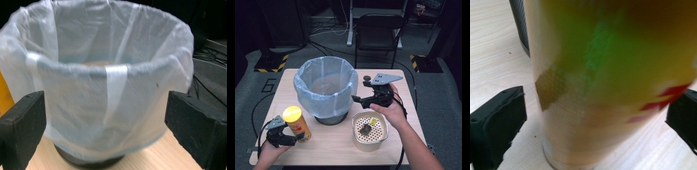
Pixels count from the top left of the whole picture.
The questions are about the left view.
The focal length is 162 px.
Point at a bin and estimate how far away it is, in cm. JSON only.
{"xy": [101, 74], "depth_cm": 13.6}
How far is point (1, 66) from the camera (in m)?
0.171
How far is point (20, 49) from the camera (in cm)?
15.2
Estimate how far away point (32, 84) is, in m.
0.173
